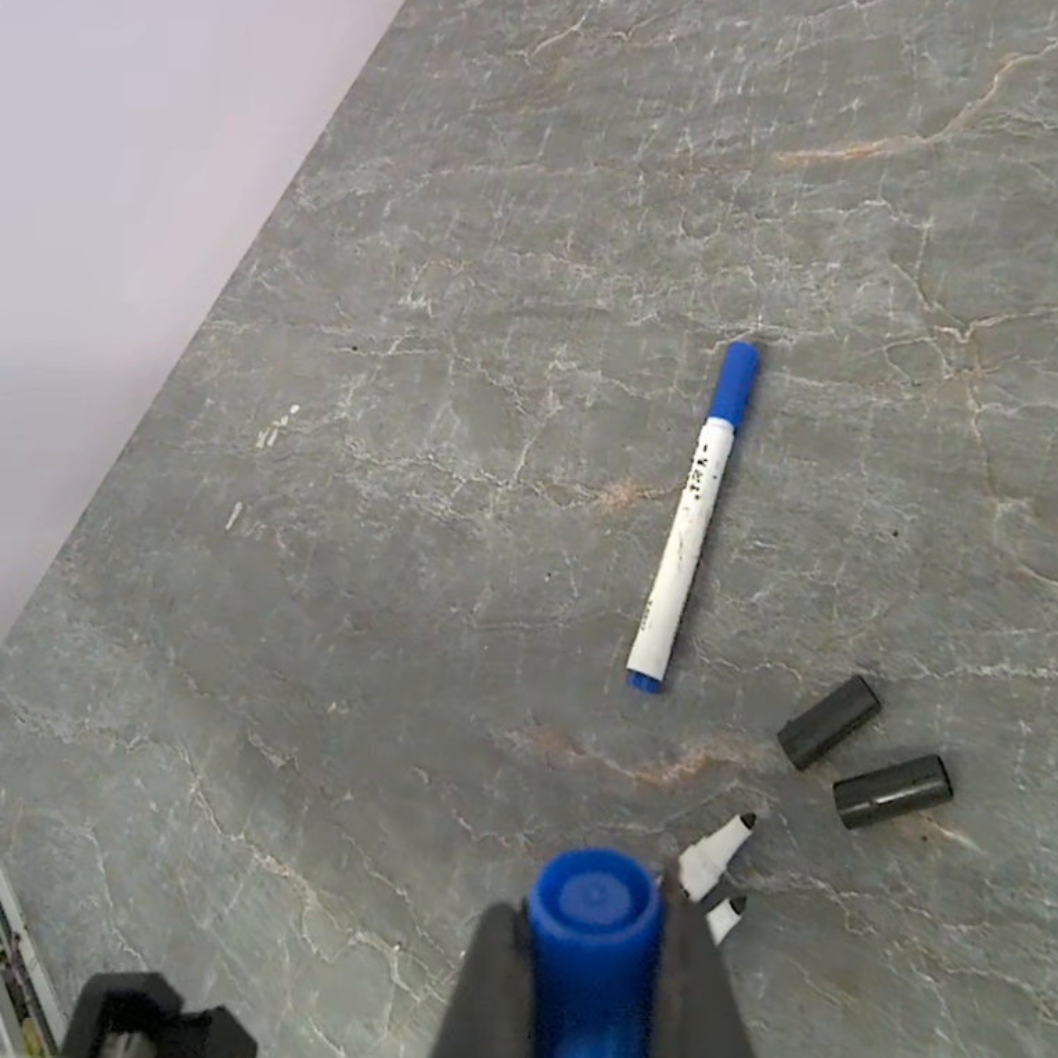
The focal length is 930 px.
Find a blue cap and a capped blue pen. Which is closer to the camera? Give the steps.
Blue cap: at (589, 1050), depth: about 8.5 cm
Capped blue pen: at (693, 517), depth: about 36.8 cm
Comparison: 8.5 < 36.8
Answer: blue cap
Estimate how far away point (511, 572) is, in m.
0.422
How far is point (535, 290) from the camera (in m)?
0.493
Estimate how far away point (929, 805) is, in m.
0.285
